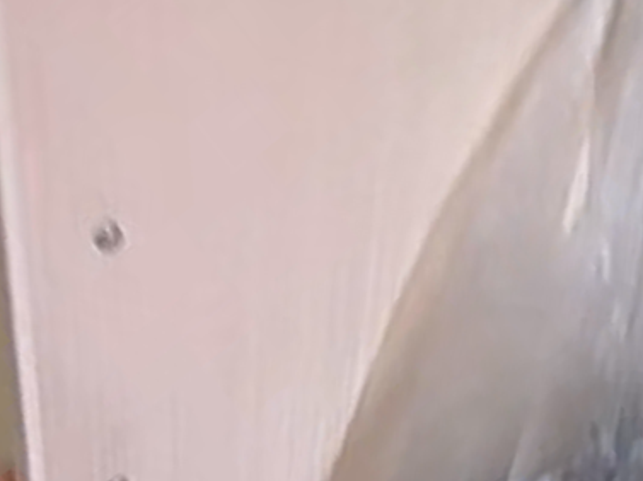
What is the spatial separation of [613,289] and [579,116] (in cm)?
5.2

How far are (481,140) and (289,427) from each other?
0.113 m

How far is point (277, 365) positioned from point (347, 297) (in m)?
0.031

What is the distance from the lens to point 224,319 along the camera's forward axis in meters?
0.380

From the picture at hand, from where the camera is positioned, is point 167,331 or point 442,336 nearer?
point 167,331

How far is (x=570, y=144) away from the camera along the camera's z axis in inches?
14.79

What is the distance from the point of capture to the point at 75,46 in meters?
0.320

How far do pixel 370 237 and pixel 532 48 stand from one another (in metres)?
0.074

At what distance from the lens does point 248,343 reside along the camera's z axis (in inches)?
15.29

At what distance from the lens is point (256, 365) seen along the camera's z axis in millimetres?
394

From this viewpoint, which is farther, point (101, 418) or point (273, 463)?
point (273, 463)

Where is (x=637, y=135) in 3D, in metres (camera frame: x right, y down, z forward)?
(0.092, -0.030, 0.369)

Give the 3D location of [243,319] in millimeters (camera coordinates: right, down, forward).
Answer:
(-23, 24, 383)

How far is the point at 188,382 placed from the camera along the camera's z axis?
387 mm

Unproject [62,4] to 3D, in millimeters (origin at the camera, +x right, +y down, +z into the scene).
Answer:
(-63, -58, 311)

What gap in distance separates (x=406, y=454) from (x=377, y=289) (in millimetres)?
66

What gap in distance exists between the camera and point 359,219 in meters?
0.384

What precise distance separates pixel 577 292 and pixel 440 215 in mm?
48

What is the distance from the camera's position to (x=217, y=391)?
394 mm

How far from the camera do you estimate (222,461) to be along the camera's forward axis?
0.412 m
